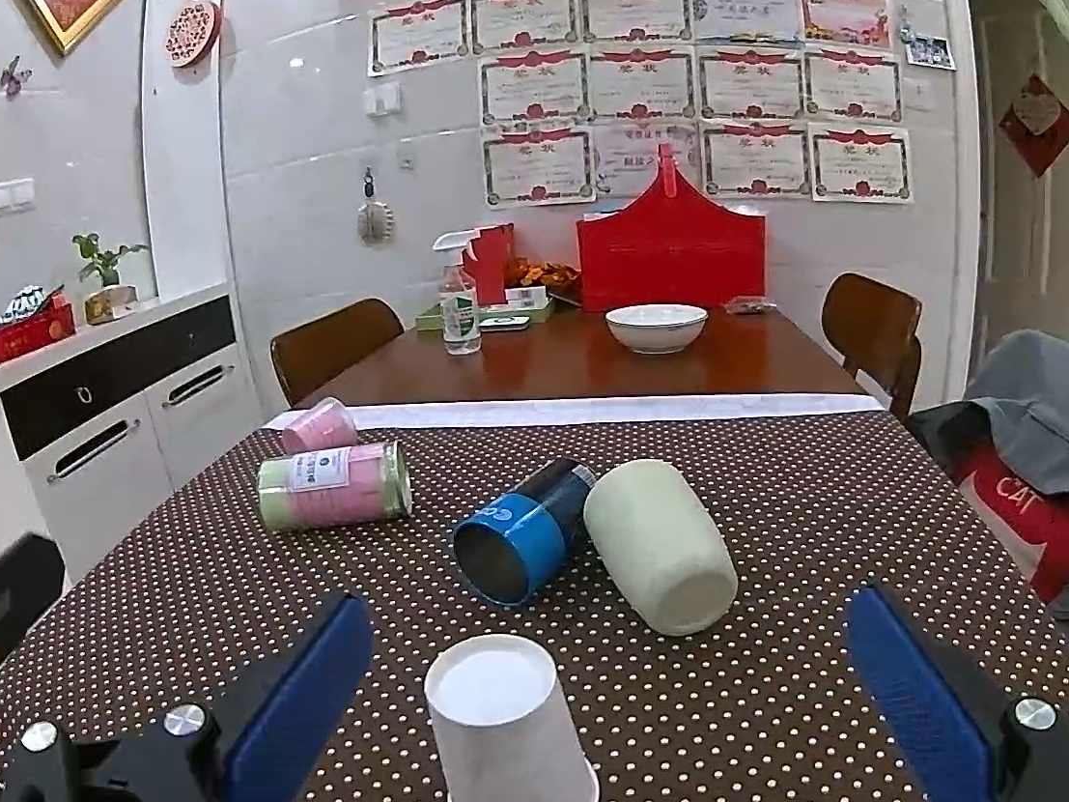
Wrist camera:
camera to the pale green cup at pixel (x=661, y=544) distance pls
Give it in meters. About 0.343 m from the camera.
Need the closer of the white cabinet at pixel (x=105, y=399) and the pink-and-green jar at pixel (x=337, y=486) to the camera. the pink-and-green jar
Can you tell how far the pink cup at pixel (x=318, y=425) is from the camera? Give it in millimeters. Approximately 597 mm.
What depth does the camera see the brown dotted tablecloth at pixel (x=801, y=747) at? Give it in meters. Depth: 0.262 m.
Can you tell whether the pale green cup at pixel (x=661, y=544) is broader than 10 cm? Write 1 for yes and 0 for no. 0
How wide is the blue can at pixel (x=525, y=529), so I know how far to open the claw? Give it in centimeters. Around 6.5 cm, I'd say.
